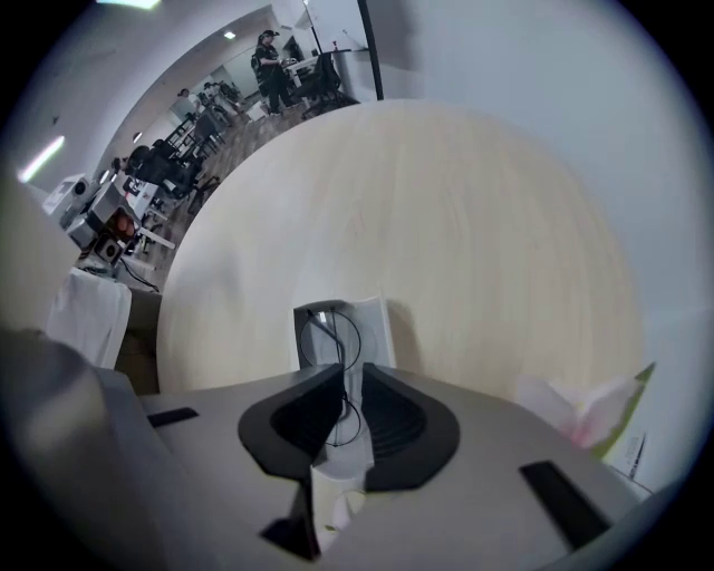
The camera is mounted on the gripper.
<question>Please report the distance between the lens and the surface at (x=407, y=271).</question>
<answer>~0.172m</answer>
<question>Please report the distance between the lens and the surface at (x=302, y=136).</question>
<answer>~0.255m</answer>
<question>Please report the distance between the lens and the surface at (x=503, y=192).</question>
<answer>~0.168m</answer>
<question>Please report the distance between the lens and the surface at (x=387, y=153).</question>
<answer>~0.211m</answer>
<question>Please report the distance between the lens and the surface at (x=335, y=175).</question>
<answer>~0.218m</answer>
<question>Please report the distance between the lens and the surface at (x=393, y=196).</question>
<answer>~0.193m</answer>
